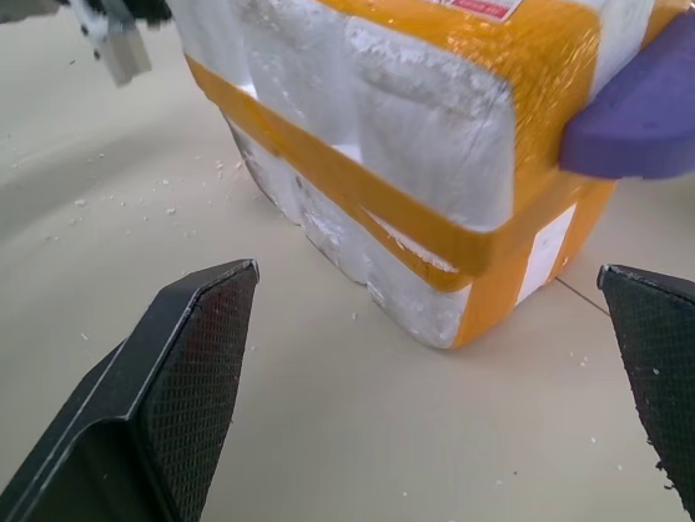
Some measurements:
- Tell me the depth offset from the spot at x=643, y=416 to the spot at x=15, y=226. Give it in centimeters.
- 34.3 cm.
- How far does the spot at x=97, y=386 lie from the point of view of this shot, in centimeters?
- 6.2 cm.
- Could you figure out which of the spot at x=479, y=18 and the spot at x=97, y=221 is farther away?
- The spot at x=97, y=221.
